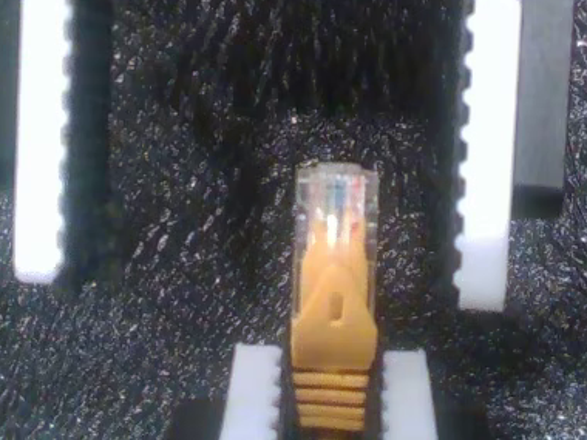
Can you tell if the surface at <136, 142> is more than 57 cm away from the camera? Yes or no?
No.

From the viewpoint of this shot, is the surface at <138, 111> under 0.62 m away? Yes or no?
Yes.

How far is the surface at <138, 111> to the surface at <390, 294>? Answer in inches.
Approx. 5.5 in.

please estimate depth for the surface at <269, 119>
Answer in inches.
Approx. 16.2 in.

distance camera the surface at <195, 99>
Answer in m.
Approx. 0.420 m.

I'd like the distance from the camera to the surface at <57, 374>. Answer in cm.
Approx. 40.1 cm.

